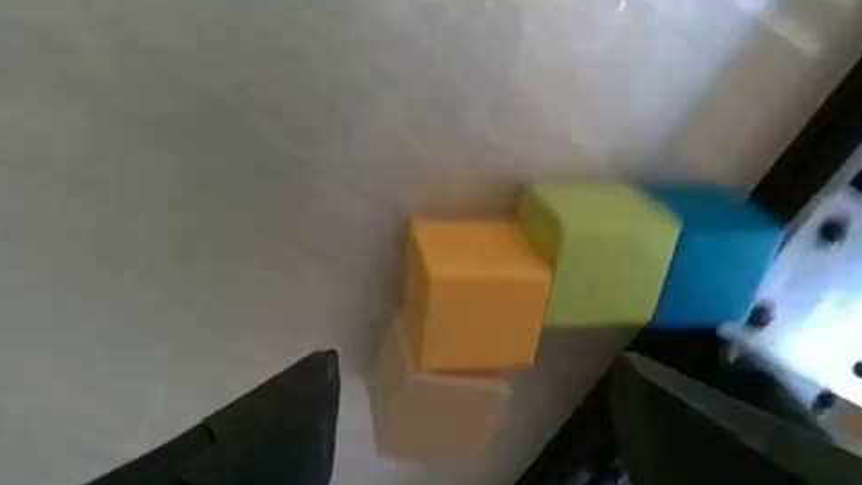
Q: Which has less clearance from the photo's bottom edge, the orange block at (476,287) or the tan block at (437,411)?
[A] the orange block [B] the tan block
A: [B]
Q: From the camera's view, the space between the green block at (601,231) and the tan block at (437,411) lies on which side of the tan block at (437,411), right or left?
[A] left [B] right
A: [B]
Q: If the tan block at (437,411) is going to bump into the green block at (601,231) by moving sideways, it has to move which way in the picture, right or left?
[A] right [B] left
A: [A]
